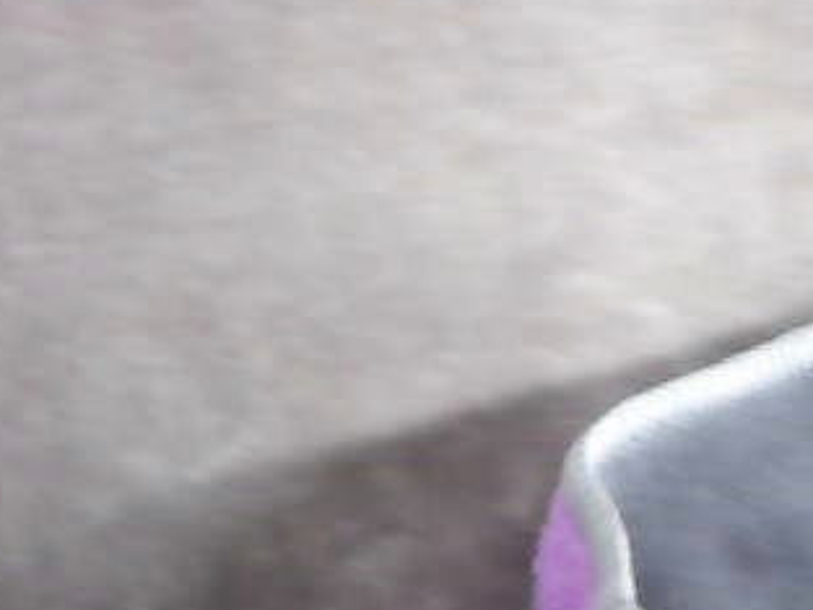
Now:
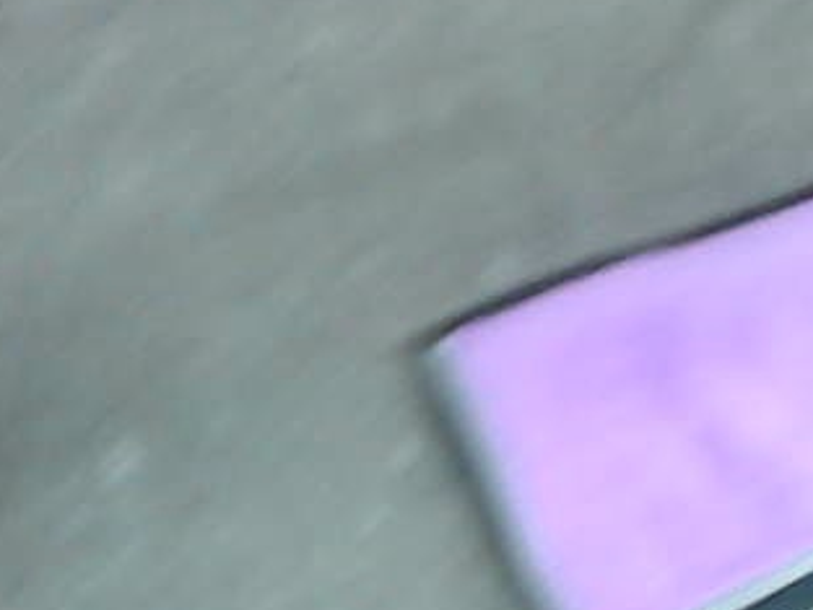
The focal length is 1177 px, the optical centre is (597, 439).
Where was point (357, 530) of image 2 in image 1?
out of view
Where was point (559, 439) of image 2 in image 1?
out of view
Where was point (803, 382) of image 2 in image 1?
out of view
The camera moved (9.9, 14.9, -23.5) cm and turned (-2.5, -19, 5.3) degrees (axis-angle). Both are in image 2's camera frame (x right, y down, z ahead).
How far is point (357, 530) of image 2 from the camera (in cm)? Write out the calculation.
Same point in image 1: out of view, so can't triangulate
Depth: about 34.3 cm
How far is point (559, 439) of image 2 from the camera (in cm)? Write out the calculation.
Same point in image 1: out of view, so can't triangulate
Depth: about 34.6 cm
